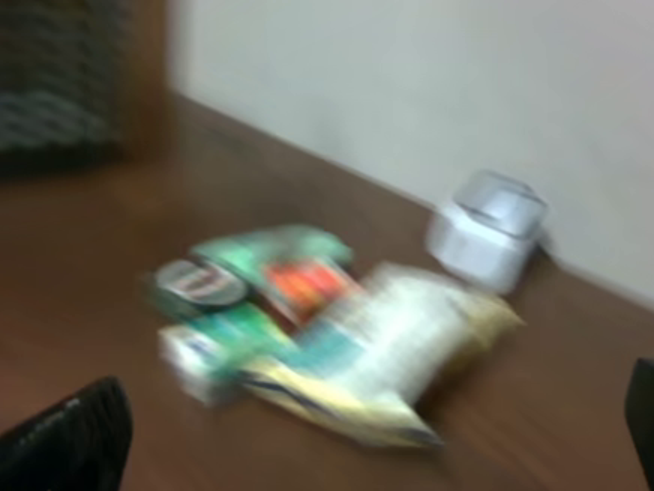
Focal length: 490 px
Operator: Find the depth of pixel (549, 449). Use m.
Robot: ~0.339 m
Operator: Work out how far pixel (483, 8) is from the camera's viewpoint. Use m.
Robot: ~0.602 m
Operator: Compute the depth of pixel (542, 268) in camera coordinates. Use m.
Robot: ~0.598 m
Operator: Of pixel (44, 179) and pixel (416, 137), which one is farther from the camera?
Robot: Pixel (416, 137)
